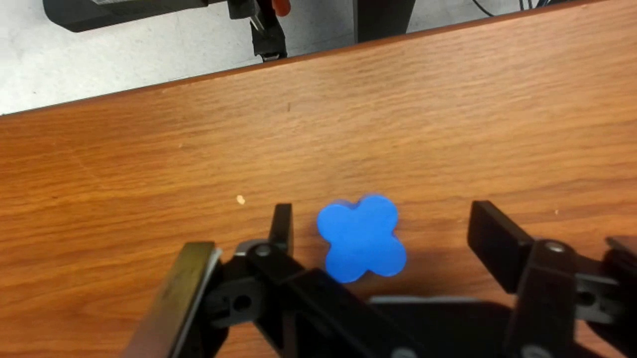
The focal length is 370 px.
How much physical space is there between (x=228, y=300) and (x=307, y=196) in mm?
104

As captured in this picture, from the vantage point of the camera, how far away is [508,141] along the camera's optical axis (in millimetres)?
199

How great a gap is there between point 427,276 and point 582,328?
86 millimetres

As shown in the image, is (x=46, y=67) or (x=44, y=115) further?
(x=46, y=67)

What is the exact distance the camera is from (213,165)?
8.49 inches

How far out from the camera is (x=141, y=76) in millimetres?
1005

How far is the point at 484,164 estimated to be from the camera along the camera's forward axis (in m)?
0.201

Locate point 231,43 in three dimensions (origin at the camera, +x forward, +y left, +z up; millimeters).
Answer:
(980, 235, 365)

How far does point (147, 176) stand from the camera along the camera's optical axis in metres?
0.221

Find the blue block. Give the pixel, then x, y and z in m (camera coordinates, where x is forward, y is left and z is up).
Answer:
[363, 238], at (0.168, -0.020, -0.027)

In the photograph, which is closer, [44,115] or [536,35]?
[536,35]

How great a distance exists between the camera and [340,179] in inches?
8.21

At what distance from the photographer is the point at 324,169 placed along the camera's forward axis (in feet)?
0.686

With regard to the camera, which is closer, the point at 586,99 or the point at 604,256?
the point at 604,256

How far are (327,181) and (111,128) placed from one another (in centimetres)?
13.6

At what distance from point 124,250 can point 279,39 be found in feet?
0.685

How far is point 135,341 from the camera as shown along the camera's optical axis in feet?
0.266

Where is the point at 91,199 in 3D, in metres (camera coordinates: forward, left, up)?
(0.225, 0.140, -0.012)
